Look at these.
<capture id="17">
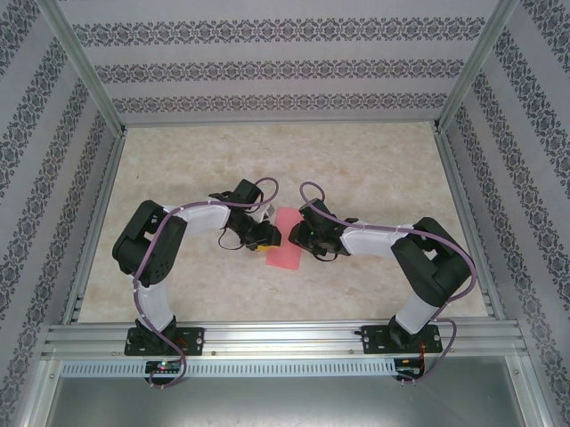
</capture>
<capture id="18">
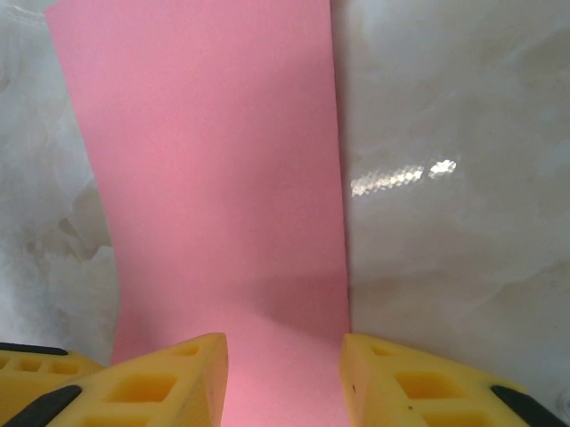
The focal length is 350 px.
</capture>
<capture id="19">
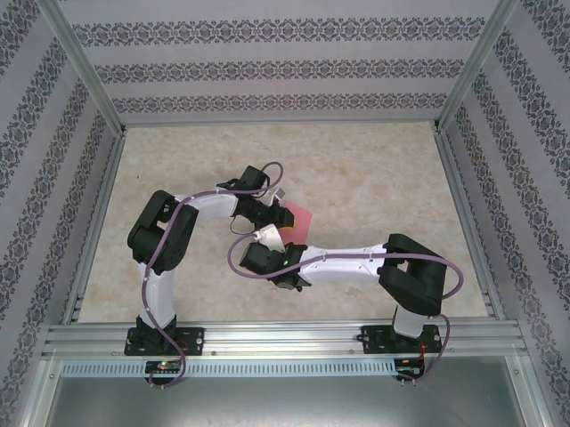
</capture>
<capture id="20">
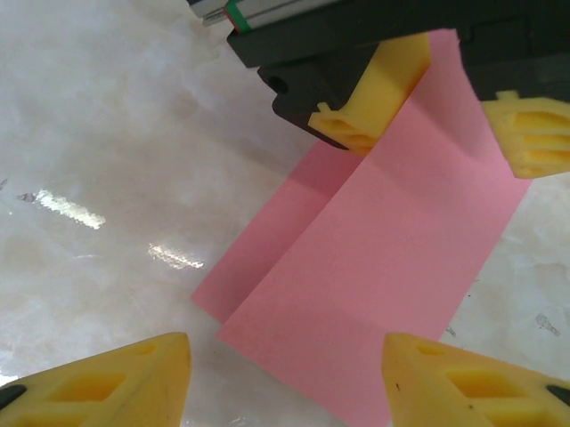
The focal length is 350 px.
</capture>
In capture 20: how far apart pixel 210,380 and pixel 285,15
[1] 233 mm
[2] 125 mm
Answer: [2]
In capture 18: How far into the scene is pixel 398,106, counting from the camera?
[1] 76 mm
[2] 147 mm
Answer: [1]
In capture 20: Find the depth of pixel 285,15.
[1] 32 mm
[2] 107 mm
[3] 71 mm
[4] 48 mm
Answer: [3]
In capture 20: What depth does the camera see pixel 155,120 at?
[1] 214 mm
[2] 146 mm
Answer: [2]
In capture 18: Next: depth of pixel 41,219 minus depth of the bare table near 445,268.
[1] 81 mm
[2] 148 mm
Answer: [1]
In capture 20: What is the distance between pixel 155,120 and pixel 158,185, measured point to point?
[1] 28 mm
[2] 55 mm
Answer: [1]
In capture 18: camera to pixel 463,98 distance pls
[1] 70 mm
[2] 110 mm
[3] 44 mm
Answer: [1]
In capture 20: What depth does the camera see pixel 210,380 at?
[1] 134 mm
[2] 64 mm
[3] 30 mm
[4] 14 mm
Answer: [1]
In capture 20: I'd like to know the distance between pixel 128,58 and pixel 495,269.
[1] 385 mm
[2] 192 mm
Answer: [2]
